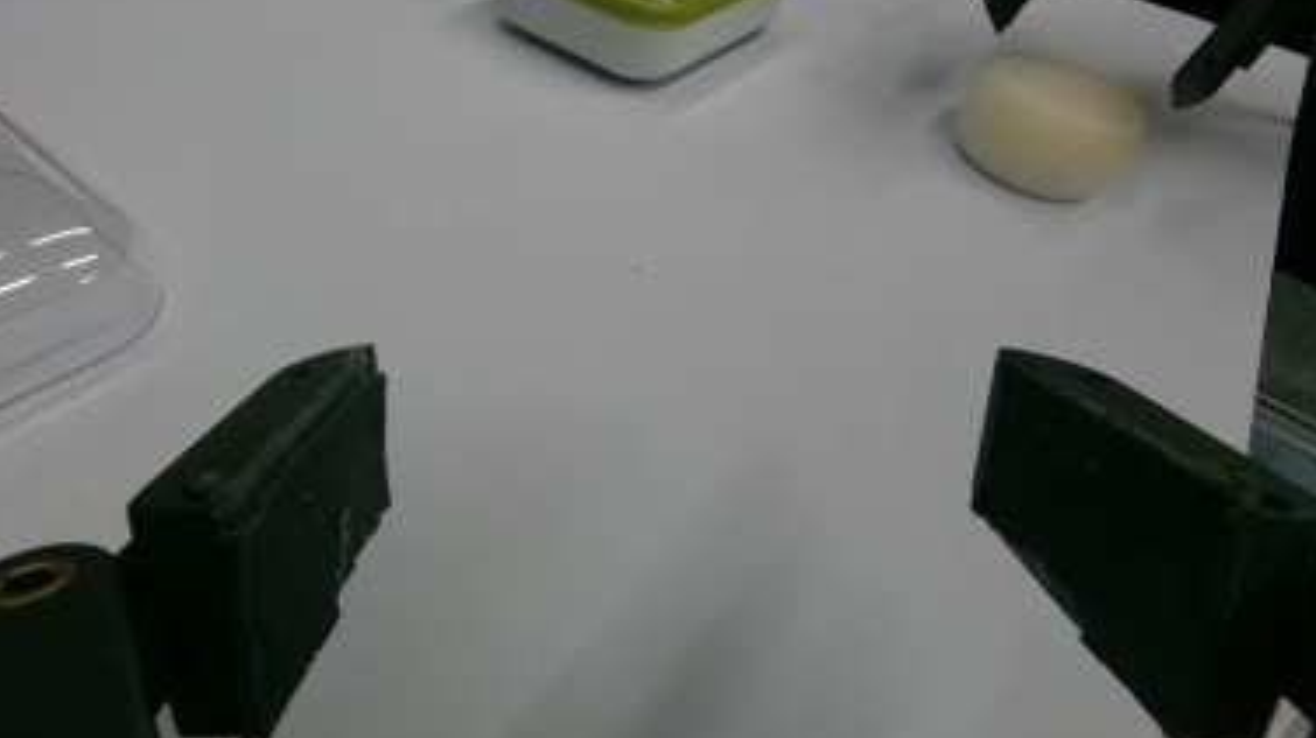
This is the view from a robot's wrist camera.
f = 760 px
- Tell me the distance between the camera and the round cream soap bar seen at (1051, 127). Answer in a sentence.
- The round cream soap bar seen at (1051, 127) sits 286 mm from the camera.
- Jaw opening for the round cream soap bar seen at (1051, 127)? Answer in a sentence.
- From the image, the width of the round cream soap bar seen at (1051, 127) is estimated at 68 mm.
